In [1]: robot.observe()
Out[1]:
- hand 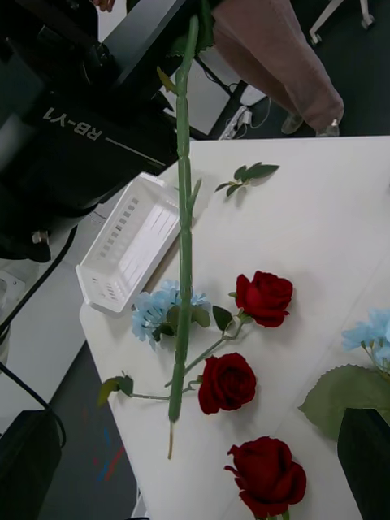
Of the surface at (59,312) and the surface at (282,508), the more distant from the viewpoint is the surface at (59,312).
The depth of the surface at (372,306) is 40.2 centimetres.
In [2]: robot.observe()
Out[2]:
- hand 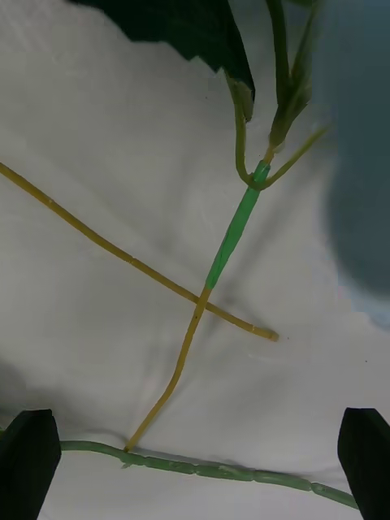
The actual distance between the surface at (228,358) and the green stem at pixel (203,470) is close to 8.7 centimetres.
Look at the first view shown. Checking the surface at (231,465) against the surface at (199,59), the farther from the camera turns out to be the surface at (199,59).
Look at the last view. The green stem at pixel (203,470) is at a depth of 18.5 centimetres.
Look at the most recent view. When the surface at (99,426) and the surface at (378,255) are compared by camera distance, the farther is the surface at (99,426).
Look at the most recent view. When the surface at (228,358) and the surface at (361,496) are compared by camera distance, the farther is the surface at (228,358).
